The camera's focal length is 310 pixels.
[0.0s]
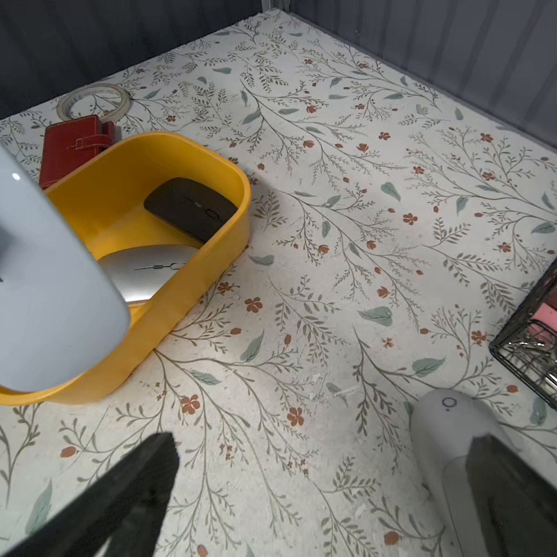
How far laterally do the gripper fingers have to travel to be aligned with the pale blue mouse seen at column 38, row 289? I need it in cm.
11.9 cm to the left

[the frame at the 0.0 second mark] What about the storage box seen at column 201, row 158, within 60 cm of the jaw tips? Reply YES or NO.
YES

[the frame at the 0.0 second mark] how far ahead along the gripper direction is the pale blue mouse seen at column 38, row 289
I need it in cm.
4.8 cm

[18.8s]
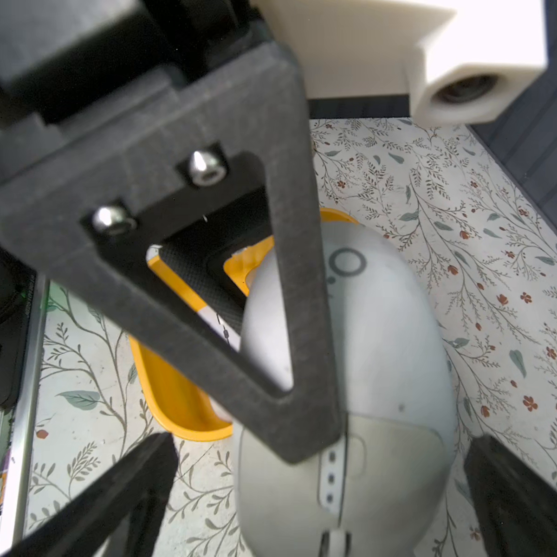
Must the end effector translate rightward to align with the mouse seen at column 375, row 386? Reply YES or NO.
YES

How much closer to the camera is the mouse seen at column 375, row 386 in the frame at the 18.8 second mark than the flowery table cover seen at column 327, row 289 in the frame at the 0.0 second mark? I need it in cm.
23.6 cm

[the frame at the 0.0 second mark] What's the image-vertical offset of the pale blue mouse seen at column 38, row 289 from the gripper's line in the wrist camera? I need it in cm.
2.5 cm up

